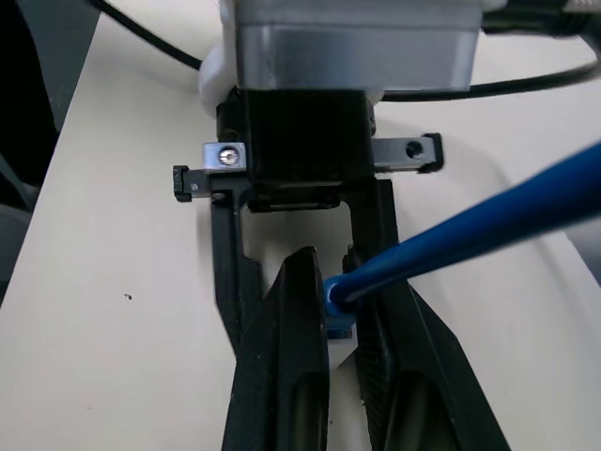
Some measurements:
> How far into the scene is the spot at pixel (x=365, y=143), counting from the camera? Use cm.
Looks like 11.1 cm.
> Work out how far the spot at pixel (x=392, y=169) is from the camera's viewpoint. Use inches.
I'd say 5.0 in.
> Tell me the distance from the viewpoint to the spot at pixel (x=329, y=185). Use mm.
Around 112 mm.
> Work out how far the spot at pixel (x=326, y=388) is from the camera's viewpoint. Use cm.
About 6.2 cm from the camera.
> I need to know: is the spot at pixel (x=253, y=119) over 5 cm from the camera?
yes
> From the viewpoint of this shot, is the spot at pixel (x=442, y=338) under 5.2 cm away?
no
